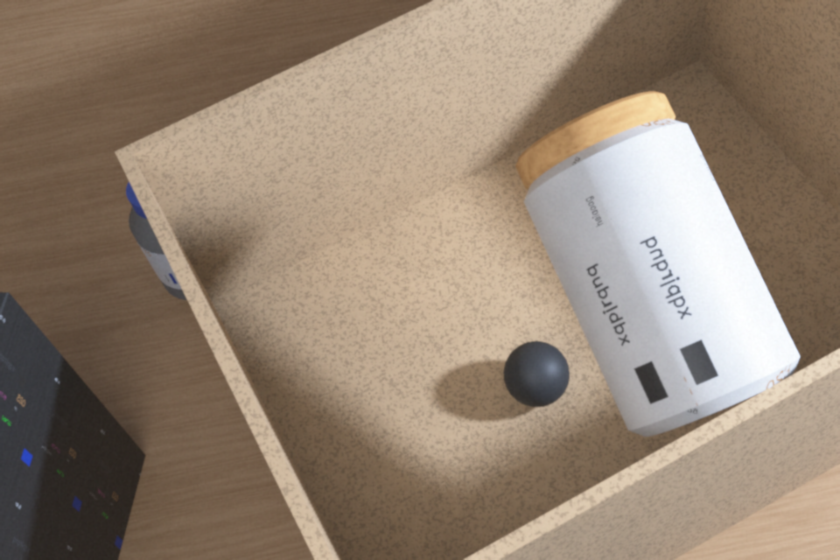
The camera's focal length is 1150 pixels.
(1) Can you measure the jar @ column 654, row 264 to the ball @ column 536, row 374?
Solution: roughly 6.9 in
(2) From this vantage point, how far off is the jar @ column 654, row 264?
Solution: roughly 20.2 in
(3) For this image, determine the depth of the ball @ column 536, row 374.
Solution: roughly 26.5 in
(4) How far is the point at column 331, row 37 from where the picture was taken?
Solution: roughly 34.7 in
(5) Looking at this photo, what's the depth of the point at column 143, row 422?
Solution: roughly 28.8 in
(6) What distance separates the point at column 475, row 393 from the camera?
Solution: roughly 28.1 in
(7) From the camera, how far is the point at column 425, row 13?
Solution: roughly 25.7 in
